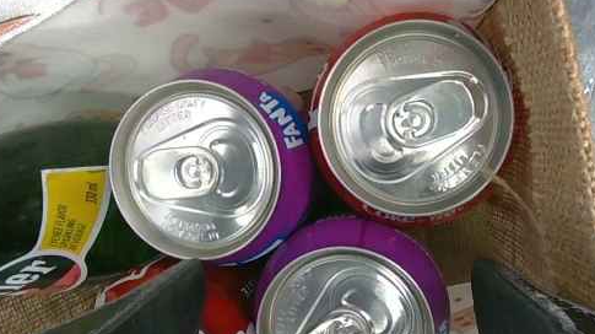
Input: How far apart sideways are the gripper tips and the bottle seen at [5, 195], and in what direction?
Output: Left: 96 mm.
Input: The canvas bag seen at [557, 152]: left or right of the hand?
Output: Right.
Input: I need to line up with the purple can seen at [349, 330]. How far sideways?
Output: Right: 4 mm.
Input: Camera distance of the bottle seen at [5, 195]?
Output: 138 mm.
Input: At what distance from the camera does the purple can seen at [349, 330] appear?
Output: 144 mm.
